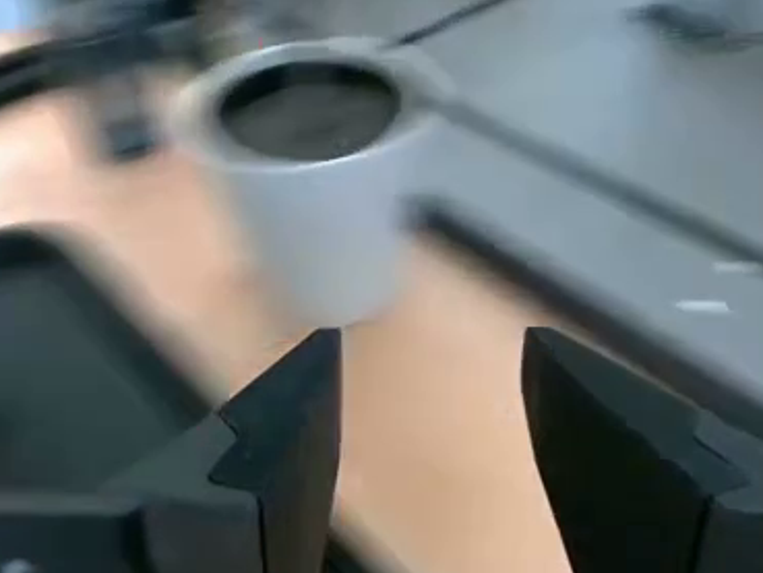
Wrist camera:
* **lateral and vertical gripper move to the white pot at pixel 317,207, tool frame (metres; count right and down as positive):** -0.034, 0.044
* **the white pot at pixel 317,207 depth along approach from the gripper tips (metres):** 0.216
